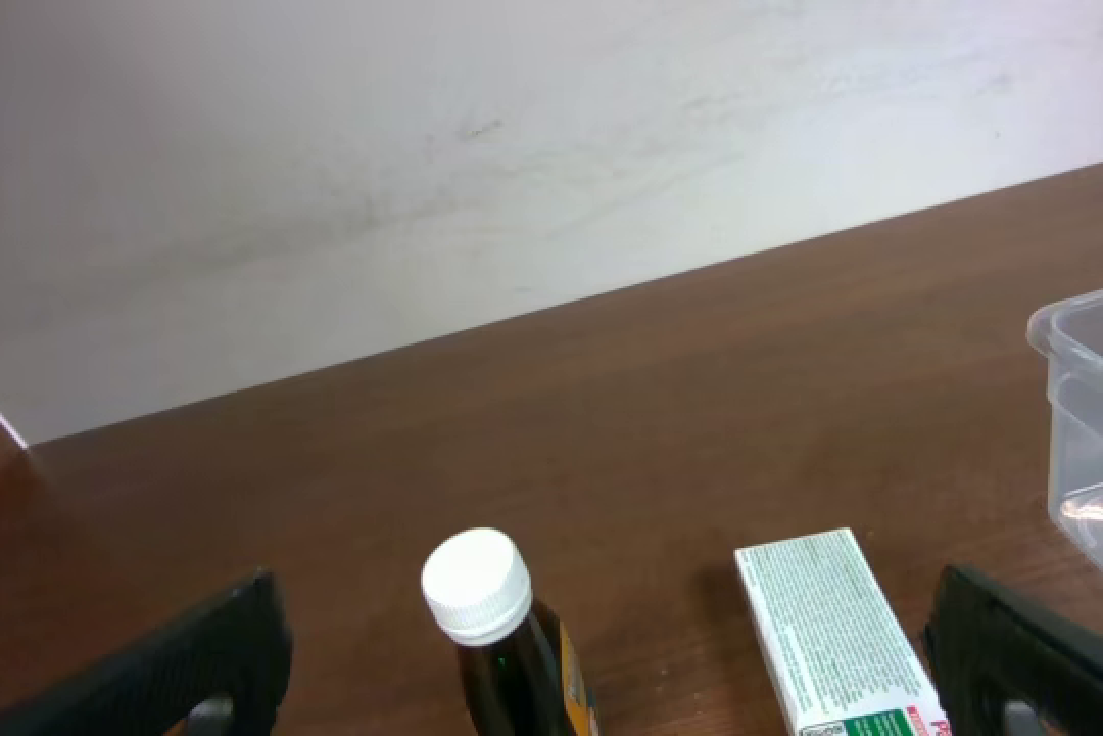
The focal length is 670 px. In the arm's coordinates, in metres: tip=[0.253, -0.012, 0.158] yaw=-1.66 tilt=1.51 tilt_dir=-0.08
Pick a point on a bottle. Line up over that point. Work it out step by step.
Bottle: pixel (495, 634)
Where the gripper would land: below the picture
Gap right in the picture ≈ -0.046 m
Gap up in the picture ≈ 0.051 m
Picture right, in the arm's axes = (cos(yaw), sin(yaw)) = (cos(-1.66), sin(-1.66)) = (-0.089, -0.996)
Picture up, in the arm's axes = (-sin(yaw), cos(yaw)) = (0.996, -0.089)
Move = gap right × picture right + gap up × picture up = -0.046 × (-0.089, -0.996) + 0.051 × (0.996, -0.089) = (0.055, 0.041) m
New position = tip + move = (0.253, -0.012) + (0.055, 0.041) = (0.308, 0.029) m
Distance to move = √(0.055² + 0.041²) = 0.069 m
Already lined up (within 0.02 m)? 0.069 ≥ 0.02, so no
